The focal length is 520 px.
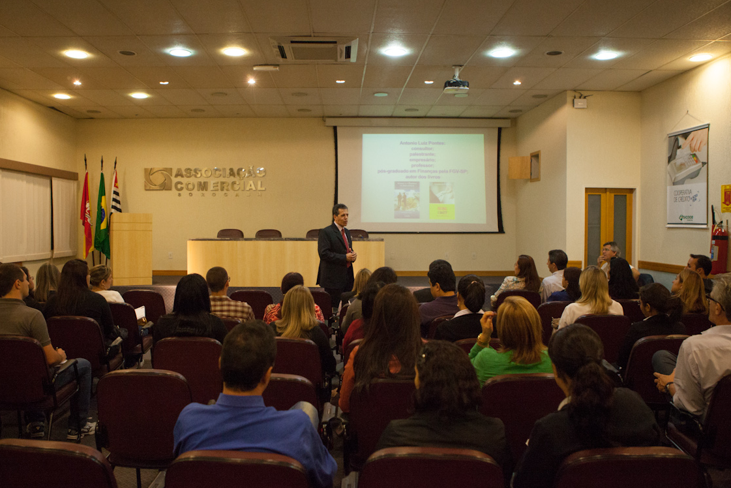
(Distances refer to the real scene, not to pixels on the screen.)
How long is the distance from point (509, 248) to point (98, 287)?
9430 mm

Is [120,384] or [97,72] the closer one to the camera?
[120,384]

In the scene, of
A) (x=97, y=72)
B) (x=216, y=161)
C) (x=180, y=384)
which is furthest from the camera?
(x=216, y=161)

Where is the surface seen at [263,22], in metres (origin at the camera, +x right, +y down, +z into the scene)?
(-1.18, -2.54, 5.85)

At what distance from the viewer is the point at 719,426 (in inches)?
91.7

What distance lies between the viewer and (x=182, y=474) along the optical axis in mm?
1344

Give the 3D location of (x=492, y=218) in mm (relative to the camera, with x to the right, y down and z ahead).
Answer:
(2833, -564, 11649)

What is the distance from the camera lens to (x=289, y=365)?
281 cm

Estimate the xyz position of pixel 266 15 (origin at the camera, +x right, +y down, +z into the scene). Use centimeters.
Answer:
(-110, -253, 564)

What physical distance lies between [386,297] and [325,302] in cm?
273

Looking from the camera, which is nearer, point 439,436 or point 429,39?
point 439,436

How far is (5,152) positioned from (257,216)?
4.88 m

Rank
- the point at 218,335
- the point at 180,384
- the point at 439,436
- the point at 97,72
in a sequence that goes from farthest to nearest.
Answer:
the point at 97,72 > the point at 218,335 > the point at 180,384 > the point at 439,436

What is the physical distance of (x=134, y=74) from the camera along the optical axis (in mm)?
7924

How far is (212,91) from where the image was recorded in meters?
9.05

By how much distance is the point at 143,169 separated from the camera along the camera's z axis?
11450mm

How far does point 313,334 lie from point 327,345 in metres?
0.11

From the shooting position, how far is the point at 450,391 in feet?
5.17

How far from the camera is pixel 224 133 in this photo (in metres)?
11.5

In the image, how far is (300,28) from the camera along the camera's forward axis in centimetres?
608

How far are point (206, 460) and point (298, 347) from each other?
1452mm

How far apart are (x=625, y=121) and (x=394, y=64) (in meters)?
4.49

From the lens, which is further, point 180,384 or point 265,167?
point 265,167
